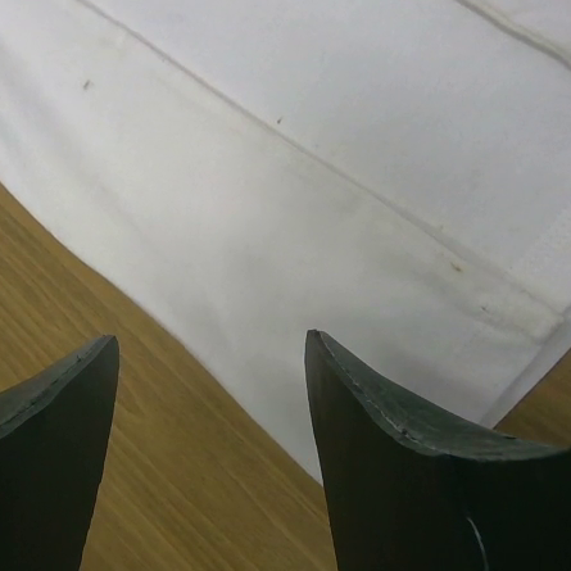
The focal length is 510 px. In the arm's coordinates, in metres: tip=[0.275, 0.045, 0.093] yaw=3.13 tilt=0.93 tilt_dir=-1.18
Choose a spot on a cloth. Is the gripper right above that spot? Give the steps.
Cloth: pixel (449, 275)
Spot straight below the gripper: (293, 318)
Gap right in the image ≈ 0.060 m
Gap up in the image ≈ 0.019 m
Image right, in the arm's axes = (cos(yaw), sin(yaw)) = (cos(3.13), sin(3.13)) = (-1.000, 0.012)
Image up, in the arm's axes = (-sin(yaw), cos(yaw)) = (-0.012, -1.000)
Move = gap right * image right + gap up * image up = 0.060 * (-1.000, 0.012) + 0.019 * (-0.012, -1.000) = (-0.060, -0.018) m
New position = tip + move = (0.275, 0.045) + (-0.060, -0.018) = (0.215, 0.027) m
Length of the move = sqrt((-0.060)^2 + (-0.018)^2) = 0.063 m
Lined up (within 0.02 m)? 0.063 >= 0.02, so no
